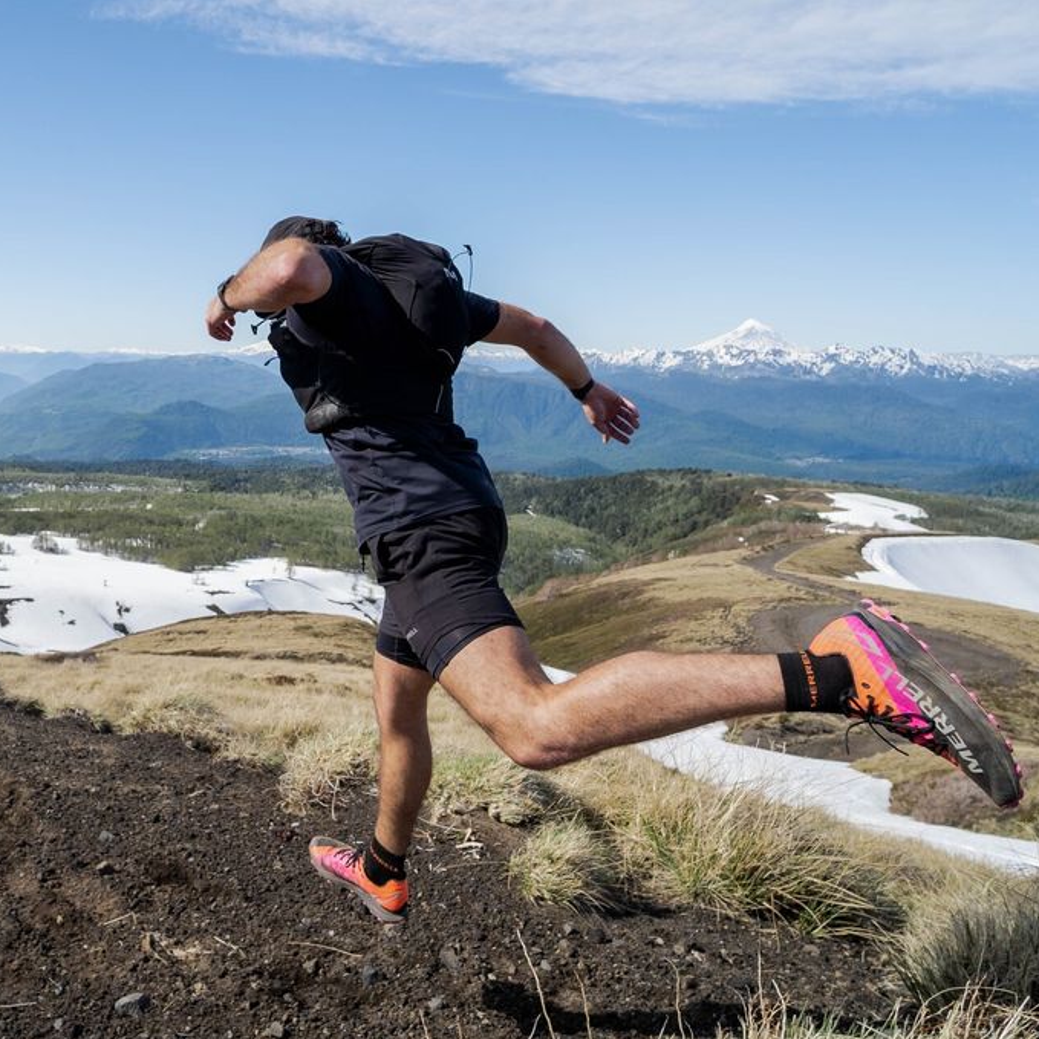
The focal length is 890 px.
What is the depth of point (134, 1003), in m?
3.121
